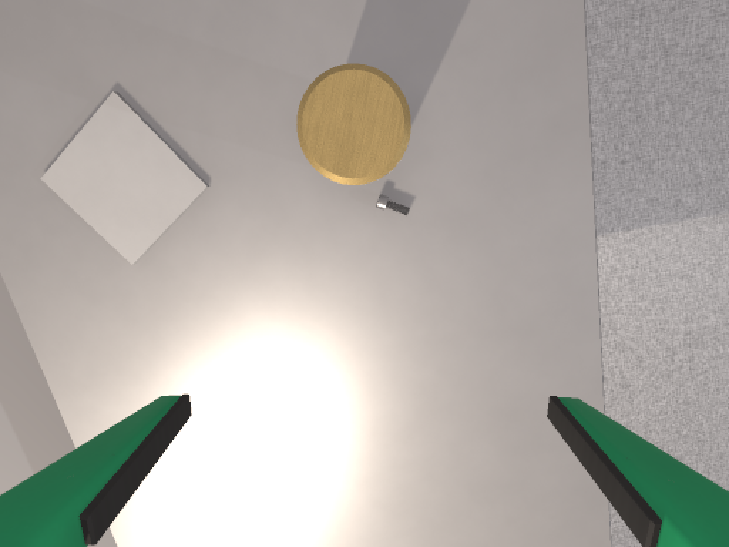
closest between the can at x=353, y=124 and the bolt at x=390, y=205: the can
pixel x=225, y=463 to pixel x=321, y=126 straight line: 38 cm
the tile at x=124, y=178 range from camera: 35 cm
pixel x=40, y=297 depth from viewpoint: 39 cm
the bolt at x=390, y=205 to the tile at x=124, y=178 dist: 24 cm
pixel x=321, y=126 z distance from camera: 22 cm
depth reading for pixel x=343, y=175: 23 cm
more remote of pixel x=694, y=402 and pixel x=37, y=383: pixel x=694, y=402
